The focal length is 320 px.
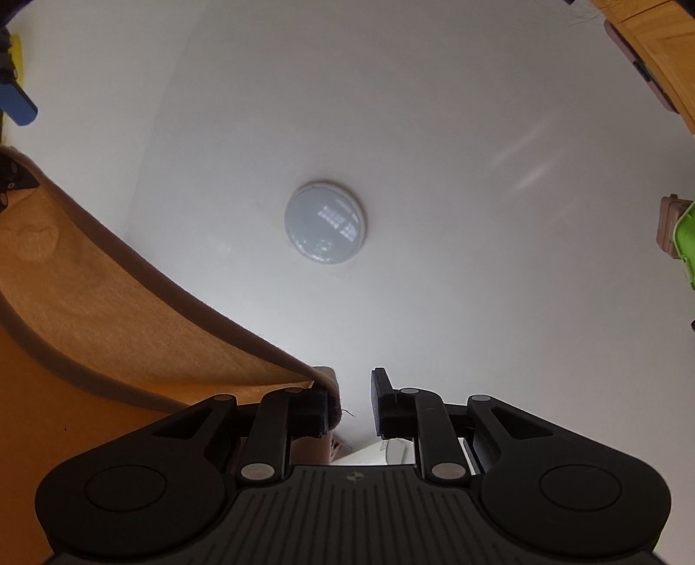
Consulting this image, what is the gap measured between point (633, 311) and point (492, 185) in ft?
3.989

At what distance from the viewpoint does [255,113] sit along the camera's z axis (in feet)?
5.295

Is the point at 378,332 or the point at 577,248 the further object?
the point at 378,332

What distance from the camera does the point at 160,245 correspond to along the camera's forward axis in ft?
7.834

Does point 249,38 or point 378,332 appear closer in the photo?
point 249,38

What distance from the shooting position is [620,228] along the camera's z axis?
1294 millimetres

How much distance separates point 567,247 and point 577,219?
0.168 metres

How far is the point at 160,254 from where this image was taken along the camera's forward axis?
2.445 m

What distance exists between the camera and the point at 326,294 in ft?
6.911

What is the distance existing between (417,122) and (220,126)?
3.958 ft

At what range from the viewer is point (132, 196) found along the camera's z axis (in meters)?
2.210

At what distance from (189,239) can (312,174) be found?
1.170m

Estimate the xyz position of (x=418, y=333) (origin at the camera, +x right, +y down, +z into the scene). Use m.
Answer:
(0.408, 0.211, 2.033)

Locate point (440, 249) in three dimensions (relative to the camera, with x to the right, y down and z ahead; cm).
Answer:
(47.1, -27.9, 172.7)

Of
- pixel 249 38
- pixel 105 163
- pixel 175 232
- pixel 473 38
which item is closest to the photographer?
pixel 473 38

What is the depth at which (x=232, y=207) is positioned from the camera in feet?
6.515

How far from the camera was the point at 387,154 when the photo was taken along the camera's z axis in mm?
1562

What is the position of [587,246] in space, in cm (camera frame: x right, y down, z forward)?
(126.6, -29.4, 142.0)

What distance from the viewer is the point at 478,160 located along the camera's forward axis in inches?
56.47

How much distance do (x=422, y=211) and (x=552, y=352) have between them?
1.213 m

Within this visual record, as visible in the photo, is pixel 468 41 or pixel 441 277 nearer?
pixel 468 41

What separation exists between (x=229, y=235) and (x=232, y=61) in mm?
1183

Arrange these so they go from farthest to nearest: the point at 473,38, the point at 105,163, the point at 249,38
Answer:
the point at 105,163 > the point at 249,38 > the point at 473,38
